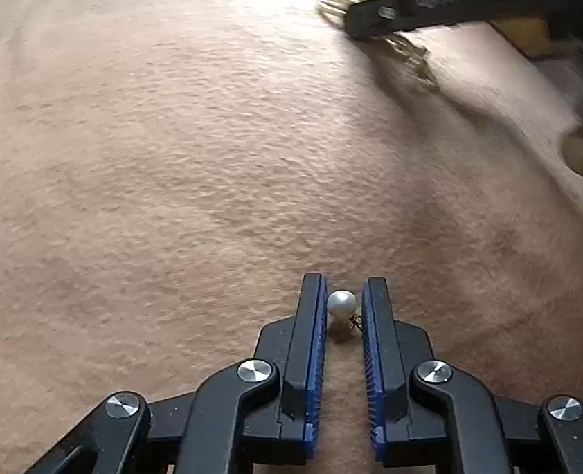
Question: Work out how far the surface at column 19, row 444 is from the camera's viewpoint.
(A) 5.4 cm
(B) 3.2 cm
(C) 9.1 cm
Answer: C

Question: Guess how far the surface at column 0, row 263 is from the lens.
(A) 5.5 cm
(B) 11.4 cm
Answer: B

Question: From where this photo was taken, how far away is the surface at column 227, row 216?
(A) 13.6 cm
(B) 24.0 cm
Answer: A

Question: Report the depth value at the surface at column 509, row 260.
(A) 14.1 cm
(B) 28.0 cm
Answer: A

Question: Estimate depth: the surface at column 129, row 124.
(A) 14.7 cm
(B) 8.3 cm
Answer: A

Question: What distance separates the surface at column 544, row 10 from the camera?
(A) 2.7 cm
(B) 7.6 cm
(C) 1.6 cm
(D) 4.6 cm
Answer: B

Question: Is the camera more than 10 cm away from the surface at column 158, row 414?
(A) No
(B) Yes
Answer: A

